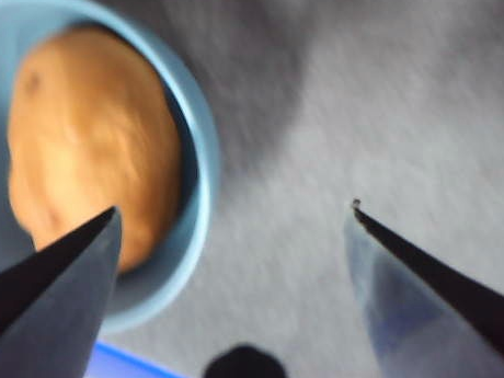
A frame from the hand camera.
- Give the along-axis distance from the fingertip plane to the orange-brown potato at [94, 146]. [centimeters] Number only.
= 3.8
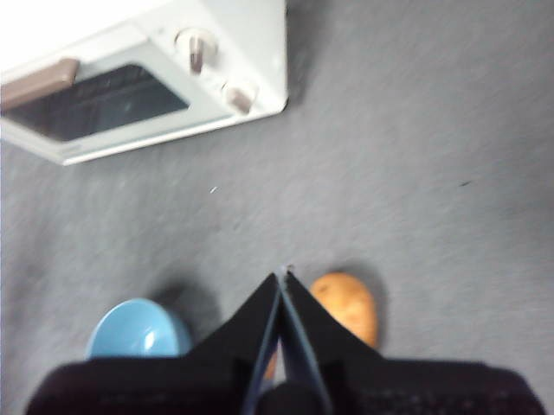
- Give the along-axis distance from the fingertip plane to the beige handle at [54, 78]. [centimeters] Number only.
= 26.9
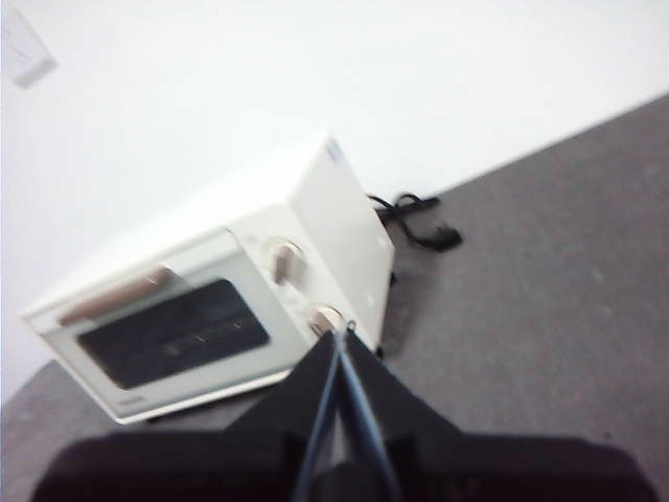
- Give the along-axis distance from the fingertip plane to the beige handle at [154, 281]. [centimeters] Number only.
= 28.8
